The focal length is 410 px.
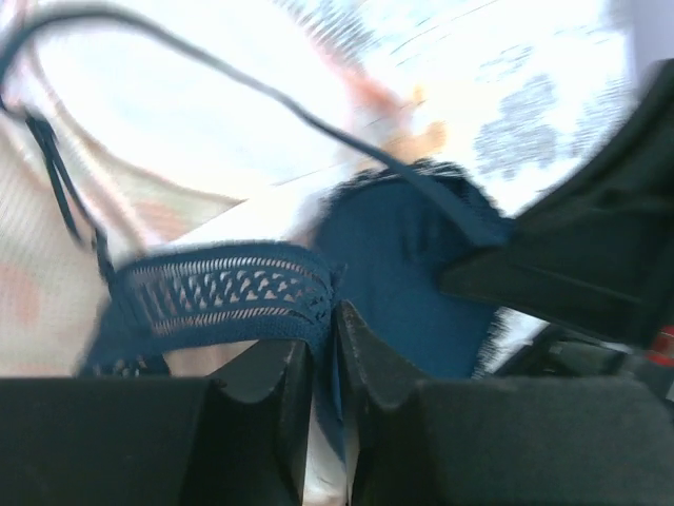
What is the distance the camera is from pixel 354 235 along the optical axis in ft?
0.577

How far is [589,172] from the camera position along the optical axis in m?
0.162

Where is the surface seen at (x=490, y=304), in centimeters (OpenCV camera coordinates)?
(7.6, 2.2, 19.3)

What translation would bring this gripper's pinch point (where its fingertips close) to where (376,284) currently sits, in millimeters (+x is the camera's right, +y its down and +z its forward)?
(23, -6, 36)

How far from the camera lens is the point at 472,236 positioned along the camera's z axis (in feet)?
0.566

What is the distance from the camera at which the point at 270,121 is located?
0.887 feet

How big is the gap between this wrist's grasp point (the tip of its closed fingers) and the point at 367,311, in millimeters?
41

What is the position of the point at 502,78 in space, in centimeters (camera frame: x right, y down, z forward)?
(16.3, -16.7, 38.3)

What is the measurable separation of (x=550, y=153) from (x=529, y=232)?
321 millimetres

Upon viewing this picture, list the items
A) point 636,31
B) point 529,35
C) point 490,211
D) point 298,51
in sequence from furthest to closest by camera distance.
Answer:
point 636,31
point 529,35
point 298,51
point 490,211

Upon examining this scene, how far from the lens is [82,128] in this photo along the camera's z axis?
0.212 metres

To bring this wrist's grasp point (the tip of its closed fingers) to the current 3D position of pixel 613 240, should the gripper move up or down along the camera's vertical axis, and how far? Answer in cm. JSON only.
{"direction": "up", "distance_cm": 2.4}

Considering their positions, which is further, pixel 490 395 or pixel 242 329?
pixel 242 329

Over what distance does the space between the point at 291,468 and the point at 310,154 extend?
242 millimetres

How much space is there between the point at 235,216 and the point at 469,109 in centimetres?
23.8

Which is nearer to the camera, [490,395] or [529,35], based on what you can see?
[490,395]

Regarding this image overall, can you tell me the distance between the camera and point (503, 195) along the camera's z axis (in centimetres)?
40.2

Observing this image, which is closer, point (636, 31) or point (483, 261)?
point (483, 261)

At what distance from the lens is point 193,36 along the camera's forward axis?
0.775 ft

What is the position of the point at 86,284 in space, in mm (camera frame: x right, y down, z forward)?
(-137, 15, 231)

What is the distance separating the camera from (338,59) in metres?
0.295

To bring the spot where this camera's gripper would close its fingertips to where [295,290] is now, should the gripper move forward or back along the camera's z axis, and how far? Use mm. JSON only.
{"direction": "back", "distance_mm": 31}

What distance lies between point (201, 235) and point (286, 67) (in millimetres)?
126

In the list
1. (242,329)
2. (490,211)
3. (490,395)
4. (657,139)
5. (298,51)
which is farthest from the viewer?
(298,51)

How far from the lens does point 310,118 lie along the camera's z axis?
0.289m

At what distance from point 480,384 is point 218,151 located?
245 mm

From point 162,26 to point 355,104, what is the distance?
0.138 metres
